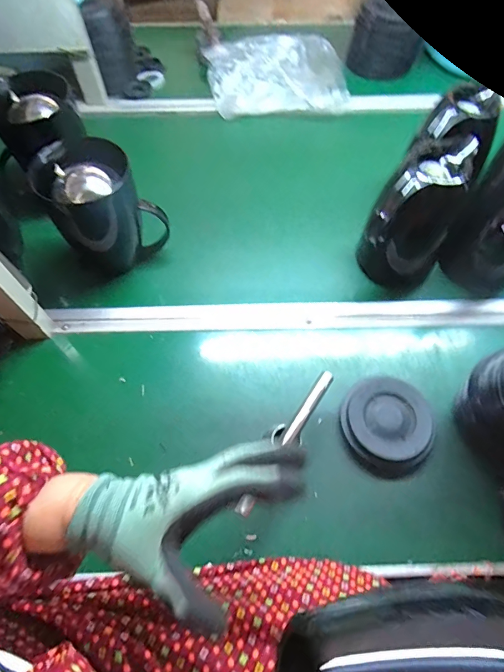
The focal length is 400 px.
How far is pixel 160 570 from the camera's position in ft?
0.905

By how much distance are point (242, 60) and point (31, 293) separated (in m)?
0.682

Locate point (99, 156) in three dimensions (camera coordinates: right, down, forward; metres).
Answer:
(-0.223, -0.262, 0.587)

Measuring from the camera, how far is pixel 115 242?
64.9 centimetres

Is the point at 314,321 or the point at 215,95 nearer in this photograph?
the point at 314,321

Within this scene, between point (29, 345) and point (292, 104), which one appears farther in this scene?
point (292, 104)

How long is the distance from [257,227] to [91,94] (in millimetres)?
520

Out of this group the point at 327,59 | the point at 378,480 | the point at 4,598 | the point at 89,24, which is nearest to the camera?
the point at 4,598

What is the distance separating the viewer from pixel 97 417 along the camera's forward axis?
580mm

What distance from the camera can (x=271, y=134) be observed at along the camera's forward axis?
869 millimetres

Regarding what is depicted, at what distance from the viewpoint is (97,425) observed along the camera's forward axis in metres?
0.574

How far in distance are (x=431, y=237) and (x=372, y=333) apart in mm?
165

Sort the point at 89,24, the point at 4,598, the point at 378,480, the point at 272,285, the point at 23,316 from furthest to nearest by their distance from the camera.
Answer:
the point at 89,24 → the point at 272,285 → the point at 23,316 → the point at 378,480 → the point at 4,598

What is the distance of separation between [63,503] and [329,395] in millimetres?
364

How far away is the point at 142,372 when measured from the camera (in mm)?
600

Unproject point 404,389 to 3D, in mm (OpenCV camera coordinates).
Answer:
(211, 74, 554)

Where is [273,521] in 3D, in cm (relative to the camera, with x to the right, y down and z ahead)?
(2.7, 23.1, 50.1)

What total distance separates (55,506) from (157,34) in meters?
1.239

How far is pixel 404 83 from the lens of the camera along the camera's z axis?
0.964 m

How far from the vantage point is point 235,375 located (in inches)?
23.40

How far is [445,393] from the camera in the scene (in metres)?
0.581

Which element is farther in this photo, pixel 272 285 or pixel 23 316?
pixel 272 285

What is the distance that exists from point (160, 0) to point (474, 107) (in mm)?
1379
